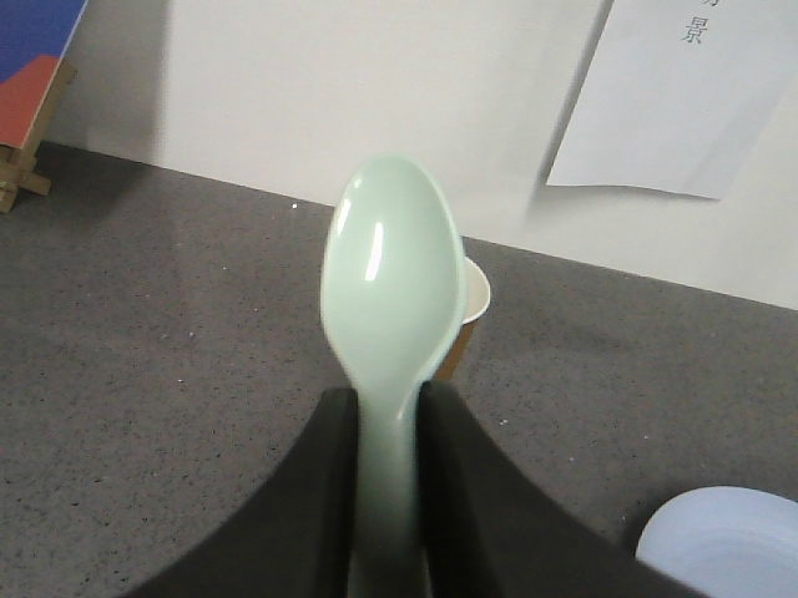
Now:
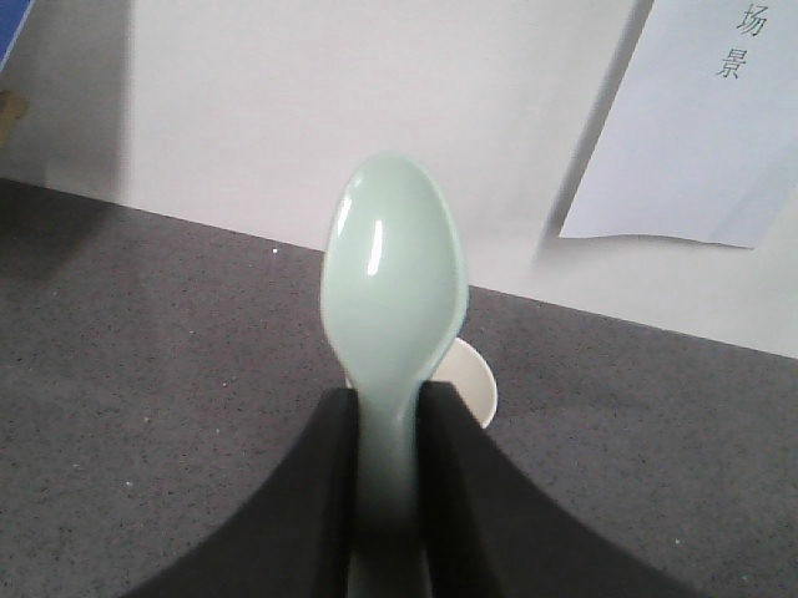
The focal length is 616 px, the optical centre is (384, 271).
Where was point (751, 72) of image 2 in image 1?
[712, 38]
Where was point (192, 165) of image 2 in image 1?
[220, 128]
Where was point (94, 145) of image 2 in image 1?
[132, 111]
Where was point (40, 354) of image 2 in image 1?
[95, 284]
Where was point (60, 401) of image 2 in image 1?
[116, 320]
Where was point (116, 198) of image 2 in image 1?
[151, 159]
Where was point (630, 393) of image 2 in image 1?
[607, 323]
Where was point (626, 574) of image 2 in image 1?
on the gripper
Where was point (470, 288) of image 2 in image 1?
[469, 243]
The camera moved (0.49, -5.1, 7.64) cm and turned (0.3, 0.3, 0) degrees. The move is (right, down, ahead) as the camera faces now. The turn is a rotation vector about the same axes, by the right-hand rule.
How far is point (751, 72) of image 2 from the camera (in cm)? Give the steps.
Match in image 1: (712, 38)
Lens distortion: small
With the camera's turn undone = (712, 38) rotated by (-0.3, -0.3, 0) degrees = (707, 42)
Disparity in x = 707 − 751 = -44 px
Pixels from centre = 707 − 384 = 323 px
Depth = (focal length × move right − pixels from centre × move ahead) ÷ disparity = (616 × 0.49 − 323 × 7.64) ÷ (-44) = (301.84 − 2467.72) ÷ (-44) = -2165.88 ÷ (-44) = 49.2 cm
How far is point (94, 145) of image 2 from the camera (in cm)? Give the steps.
Match in image 1: (132, 111)
Lens distortion: small
With the camera's turn undone = (132, 111) rotated by (-0.3, -0.3, 0) degrees = (129, 114)
Disparity in x = 129 − 94 = 35 px
Pixels from centre = 129 − 384 = -255 px
Depth = (focal length × move right − pixels from centre × move ahead) ÷ disparity = (616 × 0.49 − (-255) × 7.64) ÷ 35 = (301.84 − (-1948.2)) ÷ 35 = 2250.04 ÷ 35 = 64.3 cm
